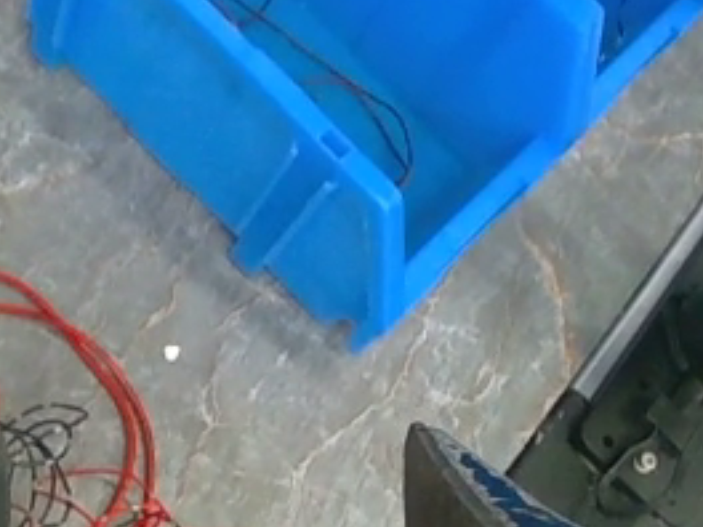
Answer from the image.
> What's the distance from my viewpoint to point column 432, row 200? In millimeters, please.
536 millimeters
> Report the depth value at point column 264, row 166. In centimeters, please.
43 centimeters
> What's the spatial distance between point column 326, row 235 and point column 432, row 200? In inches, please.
5 inches
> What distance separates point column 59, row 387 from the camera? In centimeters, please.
43 centimeters
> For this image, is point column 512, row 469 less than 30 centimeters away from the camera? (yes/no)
no
